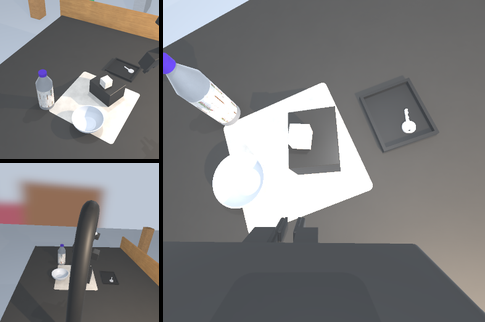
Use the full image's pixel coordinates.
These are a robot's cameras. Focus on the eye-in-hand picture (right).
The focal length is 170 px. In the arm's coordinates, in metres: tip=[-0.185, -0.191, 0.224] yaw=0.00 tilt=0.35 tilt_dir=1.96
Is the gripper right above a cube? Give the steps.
Cube: at (300, 136)
Where the gripper would land: (324, 212)
Error right in the picture: about -0.027 m
Error up in the picture: about 0.127 m
Picture right, in the arm's axes = (cos(yaw), sin(yaw)) = (cos(0.00), sin(0.00)) = (1.000, 0.000)
Picture up, in the arm's axes = (-sin(yaw), cos(yaw)) = (0.000, 1.000)
Move = error right * picture right + error up * picture up = -0.027 * (1.000, 0.000) + 0.127 * (0.000, 1.000) = (-0.027, 0.127) m
New position = tip + move = (-0.185, -0.191) + (-0.027, 0.127) = (-0.212, -0.064) m
Distance to move = sqrt((-0.027)^2 + 0.127^2) = 0.130 m
Lined up (within 0.02 m)? 0.130 >= 0.02, so no
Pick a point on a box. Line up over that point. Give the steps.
Box: at (320, 144)
Where the gripper would land: (324, 212)
Error right in the picture: about 0.003 m
Error up in the picture: about 0.125 m
Picture right, in the arm's axes = (cos(yaw), sin(yaw)) = (cos(0.00), sin(0.00)) = (1.000, 0.000)
Picture up, in the arm's axes = (-sin(yaw), cos(yaw)) = (0.000, 1.000)
Move = error right * picture right + error up * picture up = 0.003 * (1.000, 0.000) + 0.125 * (0.000, 1.000) = (0.003, 0.125) m
New position = tip + move = (-0.185, -0.191) + (0.003, 0.125) = (-0.182, -0.066) m
Distance to move = sqrt(0.003^2 + 0.125^2) = 0.125 m
Lined up before moving (within 0.02 m)? 0.125 >= 0.02, so no
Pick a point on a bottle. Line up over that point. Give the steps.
Bottle: at (198, 90)
Where the gripper would land: (324, 212)
Error right in the picture: about -0.223 m
Error up in the picture: about 0.227 m
Picture right, in the arm's axes = (cos(yaw), sin(yaw)) = (cos(0.00), sin(0.00)) = (1.000, 0.000)
Picture up, in the arm's axes = (-sin(yaw), cos(yaw)) = (0.000, 1.000)
Move = error right * picture right + error up * picture up = -0.223 * (1.000, 0.000) + 0.227 * (0.000, 1.000) = (-0.223, 0.227) m
New position = tip + move = (-0.185, -0.191) + (-0.223, 0.227) = (-0.408, 0.036) m
Distance to move = sqrt((-0.223)^2 + 0.227^2) = 0.318 m
Lined up before moving (within 0.02 m)? 0.318 >= 0.02, so no
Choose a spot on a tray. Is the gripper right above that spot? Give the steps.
Tray: at (392, 117)
Where the gripper would land: (324, 212)
Error right in the picture: about 0.153 m
Error up in the picture: about 0.203 m
Picture right, in the arm's axes = (cos(yaw), sin(yaw)) = (cos(0.00), sin(0.00)) = (1.000, 0.000)
Picture up, in the arm's axes = (-sin(yaw), cos(yaw)) = (0.000, 1.000)
Move = error right * picture right + error up * picture up = 0.153 * (1.000, 0.000) + 0.203 * (0.000, 1.000) = (0.153, 0.203) m
New position = tip + move = (-0.185, -0.191) + (0.153, 0.203) = (-0.032, 0.012) m
Distance to move = sqrt(0.153^2 + 0.203^2) = 0.254 m
Lined up (within 0.02 m)? 0.254 >= 0.02, so no
